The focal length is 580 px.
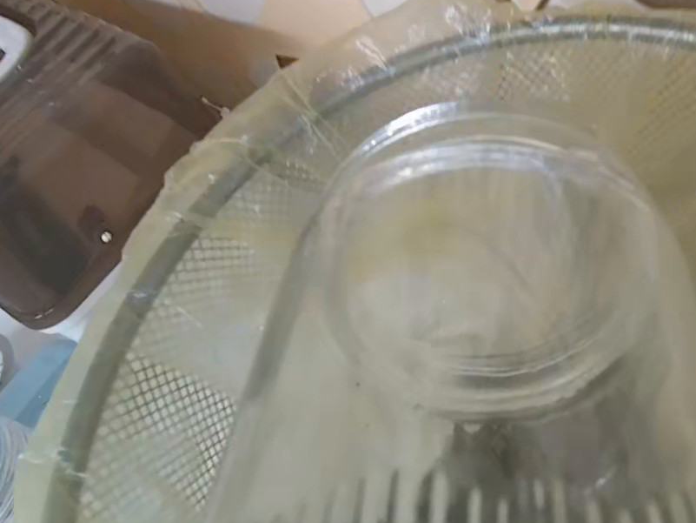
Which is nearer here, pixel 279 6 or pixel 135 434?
pixel 135 434

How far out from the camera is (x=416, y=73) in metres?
0.221

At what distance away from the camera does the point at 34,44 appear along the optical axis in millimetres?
485

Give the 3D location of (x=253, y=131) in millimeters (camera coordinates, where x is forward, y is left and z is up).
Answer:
(236, 33, 46)

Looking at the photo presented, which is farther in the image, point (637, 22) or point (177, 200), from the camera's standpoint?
point (177, 200)

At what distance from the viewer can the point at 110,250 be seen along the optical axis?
456 millimetres

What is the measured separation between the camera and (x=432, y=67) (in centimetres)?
21.9

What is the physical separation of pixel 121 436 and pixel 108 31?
1.128 feet

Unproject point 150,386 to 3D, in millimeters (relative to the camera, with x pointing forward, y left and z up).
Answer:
(213, 63, -39)

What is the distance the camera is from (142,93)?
0.461 metres

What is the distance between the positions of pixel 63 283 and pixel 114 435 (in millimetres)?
268

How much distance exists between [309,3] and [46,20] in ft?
0.658

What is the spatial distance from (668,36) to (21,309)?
42.1 centimetres

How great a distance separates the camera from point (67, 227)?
44.1cm

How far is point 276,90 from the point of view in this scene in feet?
0.769

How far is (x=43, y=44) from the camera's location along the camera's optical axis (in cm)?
48.2

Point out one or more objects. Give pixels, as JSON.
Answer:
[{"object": "clear glass jar", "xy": [492, 313]}]
